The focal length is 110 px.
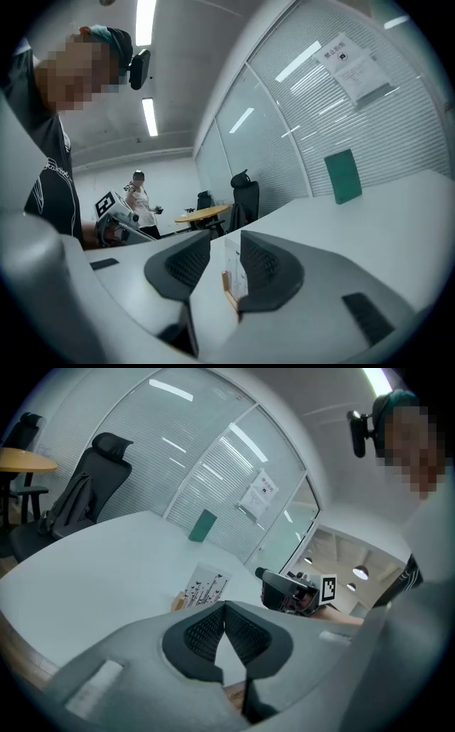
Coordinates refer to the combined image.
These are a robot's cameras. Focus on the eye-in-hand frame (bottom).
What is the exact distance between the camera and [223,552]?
41.82 inches

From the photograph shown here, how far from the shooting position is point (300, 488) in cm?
135.2

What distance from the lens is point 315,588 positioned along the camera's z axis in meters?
0.18

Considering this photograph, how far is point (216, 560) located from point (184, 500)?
0.61 m

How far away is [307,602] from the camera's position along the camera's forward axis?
0.18 metres

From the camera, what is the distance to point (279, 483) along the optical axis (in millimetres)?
1145

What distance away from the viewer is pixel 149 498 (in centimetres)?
76.3

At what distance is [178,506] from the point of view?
0.88 m

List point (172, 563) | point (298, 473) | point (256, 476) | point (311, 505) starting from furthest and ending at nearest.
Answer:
point (311, 505) > point (298, 473) > point (256, 476) > point (172, 563)

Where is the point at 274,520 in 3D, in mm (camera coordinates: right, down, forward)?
(639, -373, 1333)

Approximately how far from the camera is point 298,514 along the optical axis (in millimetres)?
1538

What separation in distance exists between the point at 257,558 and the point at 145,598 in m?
1.46

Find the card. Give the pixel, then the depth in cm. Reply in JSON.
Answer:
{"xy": [205, 584], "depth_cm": 22.5}

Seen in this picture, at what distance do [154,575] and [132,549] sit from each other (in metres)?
0.14

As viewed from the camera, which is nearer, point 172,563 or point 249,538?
point 172,563

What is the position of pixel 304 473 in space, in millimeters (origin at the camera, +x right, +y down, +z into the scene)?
(1182, -1140, 1217)

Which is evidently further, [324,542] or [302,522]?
[324,542]

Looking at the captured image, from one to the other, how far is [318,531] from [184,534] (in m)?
4.96
